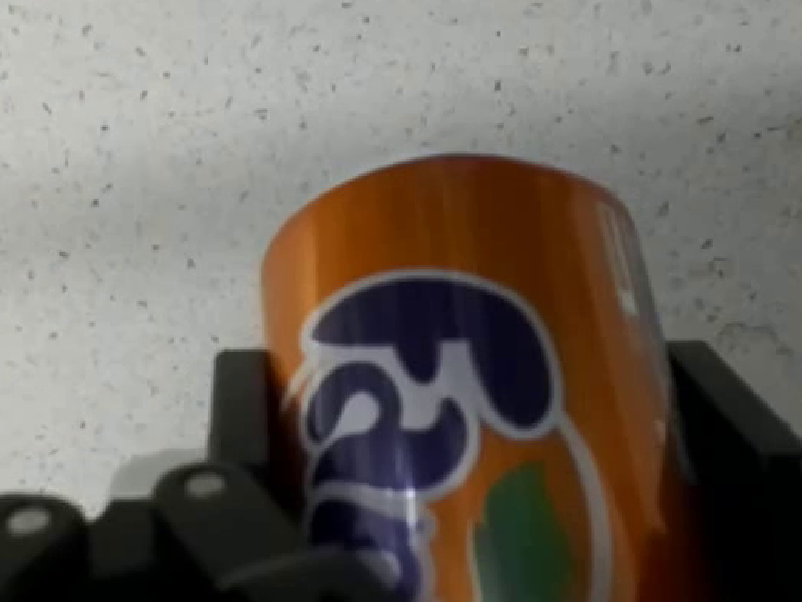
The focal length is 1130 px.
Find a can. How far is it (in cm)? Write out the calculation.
Pixel: (460, 223)
Opposite edges: (299, 459), (670, 379)
Size in pixels = √((670 - 299)² + (459 - 379)²) = 380 px
Real size ≈ 4.9 cm
Distance from the camera = focal length × real size / size in pixels = 1130 × 4.9 / 380 = 14.6 cm
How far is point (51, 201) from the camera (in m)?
0.335
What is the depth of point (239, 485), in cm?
12.3
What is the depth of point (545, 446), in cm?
13.2
